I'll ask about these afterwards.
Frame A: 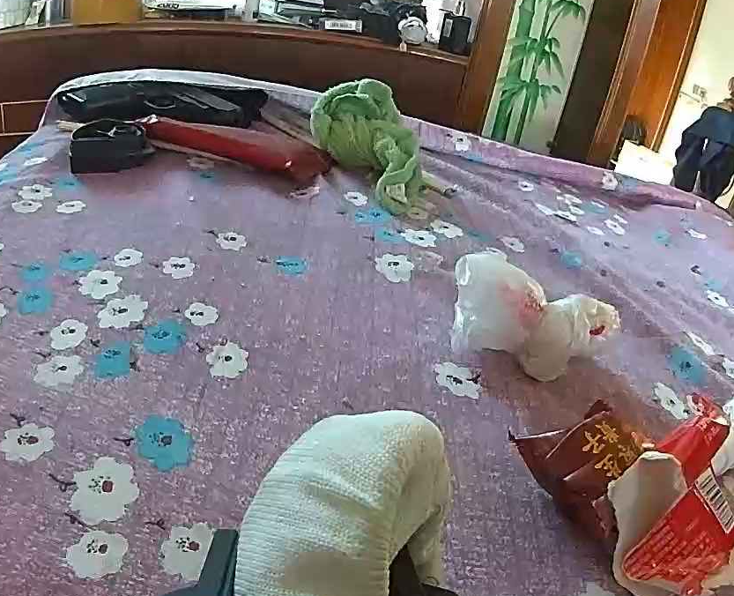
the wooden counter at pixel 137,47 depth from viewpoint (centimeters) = 65.4
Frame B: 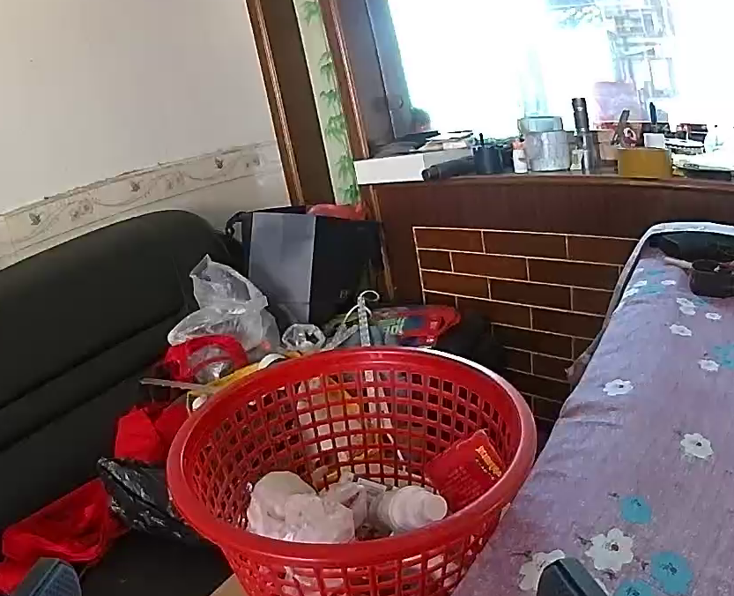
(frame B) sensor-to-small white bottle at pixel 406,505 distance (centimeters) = 30.0
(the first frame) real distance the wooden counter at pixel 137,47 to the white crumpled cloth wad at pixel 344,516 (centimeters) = 75.6
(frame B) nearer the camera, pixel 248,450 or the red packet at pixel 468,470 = red packet at pixel 468,470
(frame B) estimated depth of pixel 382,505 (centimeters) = 31.5
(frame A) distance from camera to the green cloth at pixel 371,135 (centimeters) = 42.7
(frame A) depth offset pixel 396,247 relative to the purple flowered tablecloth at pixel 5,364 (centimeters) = 15.4
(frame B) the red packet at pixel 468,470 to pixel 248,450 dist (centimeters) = 15.2
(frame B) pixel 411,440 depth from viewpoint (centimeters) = 38.2
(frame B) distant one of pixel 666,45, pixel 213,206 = pixel 213,206
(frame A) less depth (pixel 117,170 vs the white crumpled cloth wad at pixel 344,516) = white crumpled cloth wad at pixel 344,516
